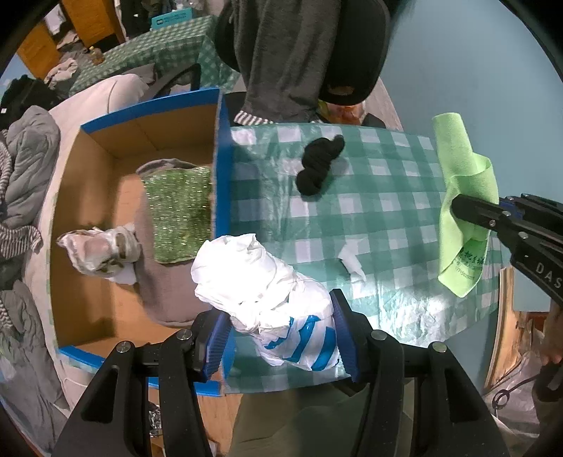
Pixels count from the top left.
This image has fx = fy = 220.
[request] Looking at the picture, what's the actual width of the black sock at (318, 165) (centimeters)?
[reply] It's about 4.1cm across.
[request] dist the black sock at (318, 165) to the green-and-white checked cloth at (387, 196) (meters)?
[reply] ~0.126m
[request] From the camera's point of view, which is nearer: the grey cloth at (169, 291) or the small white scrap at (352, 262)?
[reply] That's the grey cloth.
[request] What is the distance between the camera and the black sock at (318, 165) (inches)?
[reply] That's 10.5in.
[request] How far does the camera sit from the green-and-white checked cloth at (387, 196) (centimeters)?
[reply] Approximately 30.4cm.
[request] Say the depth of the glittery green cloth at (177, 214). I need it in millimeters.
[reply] About 221mm from the camera.
